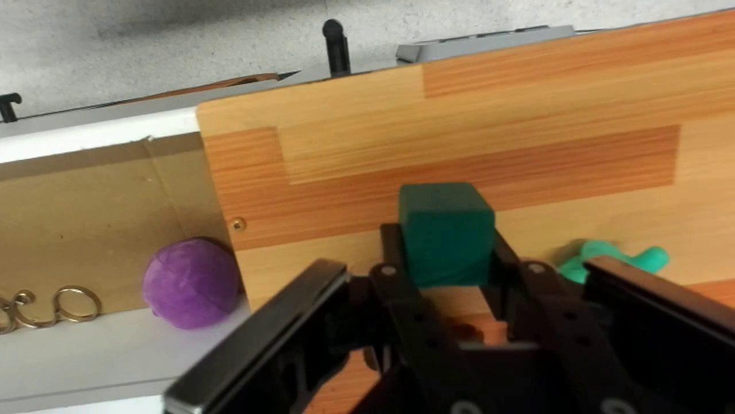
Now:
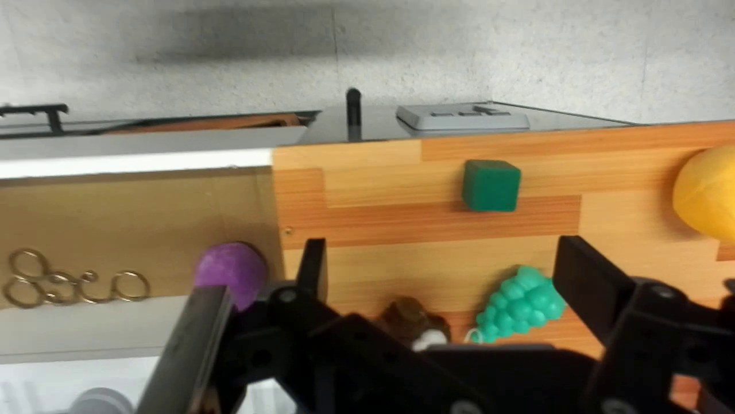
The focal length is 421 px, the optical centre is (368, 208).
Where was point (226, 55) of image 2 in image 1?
[198, 17]
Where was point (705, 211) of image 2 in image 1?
out of view
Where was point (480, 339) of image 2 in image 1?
hidden
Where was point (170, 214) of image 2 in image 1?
[109, 212]
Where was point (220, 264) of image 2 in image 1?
[171, 272]
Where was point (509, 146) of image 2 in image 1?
[562, 57]
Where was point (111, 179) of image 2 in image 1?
[23, 174]
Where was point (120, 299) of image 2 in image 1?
[68, 321]
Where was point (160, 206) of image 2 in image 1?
[93, 202]
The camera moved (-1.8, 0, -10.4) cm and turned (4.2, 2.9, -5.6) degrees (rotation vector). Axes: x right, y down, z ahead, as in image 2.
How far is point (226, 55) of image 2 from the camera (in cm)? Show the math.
Match in image 1: (198, 17)
Lens distortion: small
Without the rotation = (198, 17) rotated by (-4.2, -2.9, 5.6) degrees = (196, 33)
Parallax in x = 196 − 226 = -30 px
Pixels from centre = 196 − 368 = -172 px
Depth = (focal length × move right − pixels from centre × move ahead) / parallax = (421 × (-1.8) − (-172) × (-10.4)) / (-30) = (-757.8 − 1788.8) / (-30) = -2546.6 / (-30) = 84.9 cm
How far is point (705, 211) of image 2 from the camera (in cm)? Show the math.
Match in image 1: out of view, so can't triangulate
Depth by eye ≈ 28.8 cm
